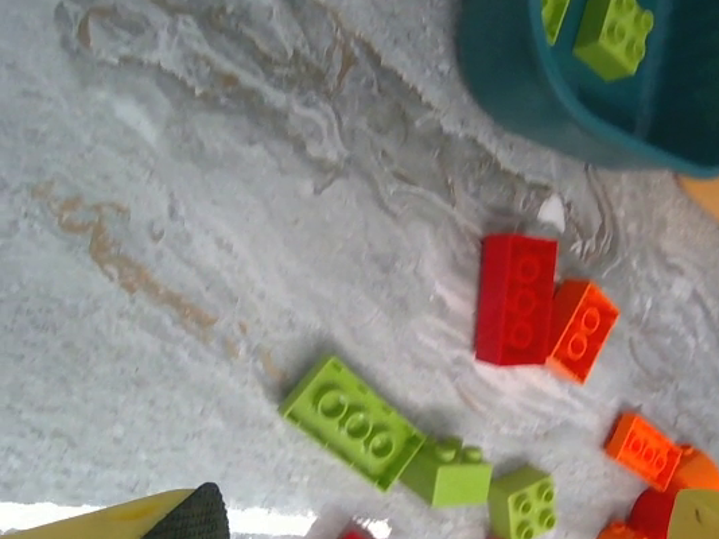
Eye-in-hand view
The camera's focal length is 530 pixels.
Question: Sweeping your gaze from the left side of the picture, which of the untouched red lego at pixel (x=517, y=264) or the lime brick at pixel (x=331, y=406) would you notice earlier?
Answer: The lime brick.

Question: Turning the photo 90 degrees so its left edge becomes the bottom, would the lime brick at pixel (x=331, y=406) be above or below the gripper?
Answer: Below.

